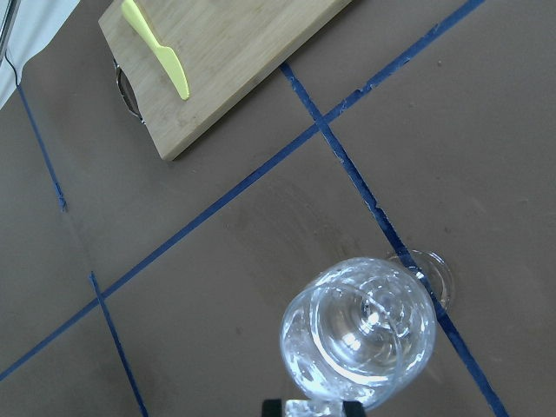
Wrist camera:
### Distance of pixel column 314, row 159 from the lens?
That's 42 centimeters.

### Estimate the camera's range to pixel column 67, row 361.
The camera is 61 centimeters from pixel column 67, row 361.

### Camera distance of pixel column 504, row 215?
33 centimeters or so.

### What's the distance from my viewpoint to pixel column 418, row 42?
Its depth is about 37 centimeters.

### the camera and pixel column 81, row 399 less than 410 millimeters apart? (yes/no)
No

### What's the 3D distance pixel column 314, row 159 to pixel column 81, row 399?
Around 50 centimeters.

